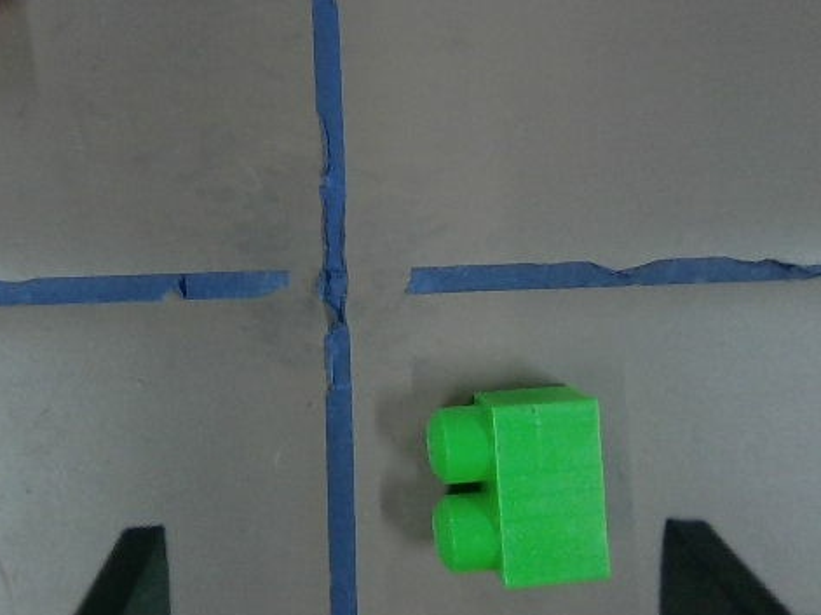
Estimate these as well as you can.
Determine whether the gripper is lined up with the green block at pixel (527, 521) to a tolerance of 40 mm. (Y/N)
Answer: N
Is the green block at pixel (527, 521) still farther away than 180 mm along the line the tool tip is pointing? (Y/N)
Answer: N
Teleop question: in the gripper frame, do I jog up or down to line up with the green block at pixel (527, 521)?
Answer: down
